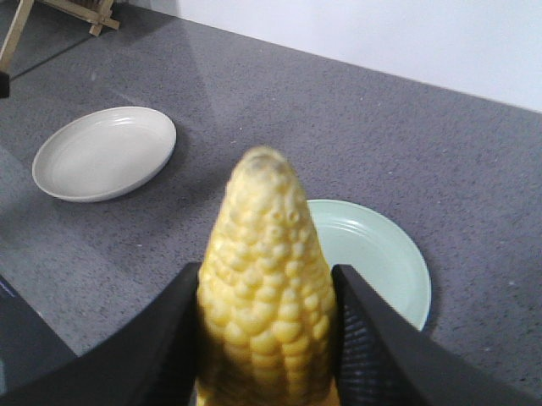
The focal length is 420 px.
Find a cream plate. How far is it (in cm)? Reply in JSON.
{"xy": [112, 150], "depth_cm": 62.7}
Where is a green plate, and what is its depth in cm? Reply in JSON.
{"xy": [360, 238], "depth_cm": 45.2}
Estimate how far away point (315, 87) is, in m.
0.688
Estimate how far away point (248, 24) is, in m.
0.832
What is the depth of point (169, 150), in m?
0.582
